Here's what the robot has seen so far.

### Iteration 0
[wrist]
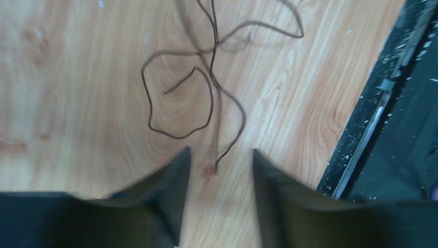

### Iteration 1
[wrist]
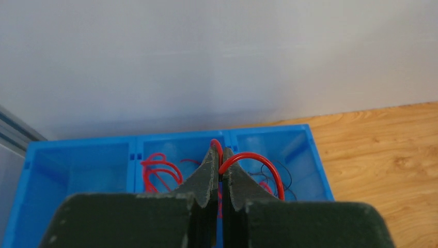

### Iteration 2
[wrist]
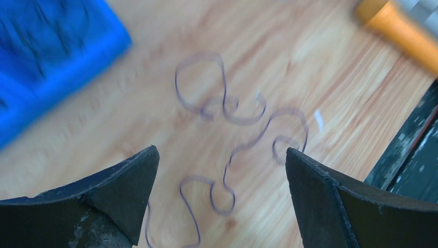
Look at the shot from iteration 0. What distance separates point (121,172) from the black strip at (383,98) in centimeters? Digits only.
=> 26.2
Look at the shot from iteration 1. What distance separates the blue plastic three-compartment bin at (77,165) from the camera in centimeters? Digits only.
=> 39.4
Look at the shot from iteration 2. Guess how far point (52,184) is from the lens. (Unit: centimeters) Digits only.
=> 30.9
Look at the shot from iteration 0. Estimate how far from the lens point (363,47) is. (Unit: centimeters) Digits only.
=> 20.1
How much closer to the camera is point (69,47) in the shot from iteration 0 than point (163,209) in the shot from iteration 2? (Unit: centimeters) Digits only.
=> 14.2
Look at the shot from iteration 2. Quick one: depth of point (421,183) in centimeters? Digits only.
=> 34.3
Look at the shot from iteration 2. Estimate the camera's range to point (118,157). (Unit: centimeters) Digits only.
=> 32.3
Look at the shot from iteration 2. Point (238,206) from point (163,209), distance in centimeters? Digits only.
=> 10.7
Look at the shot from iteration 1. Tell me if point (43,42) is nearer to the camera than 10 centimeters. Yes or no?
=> no
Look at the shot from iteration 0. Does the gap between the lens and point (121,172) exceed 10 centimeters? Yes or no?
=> yes
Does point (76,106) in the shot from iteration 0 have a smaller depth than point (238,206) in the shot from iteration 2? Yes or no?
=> yes
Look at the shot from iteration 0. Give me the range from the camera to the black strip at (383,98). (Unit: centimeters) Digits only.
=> 22.0
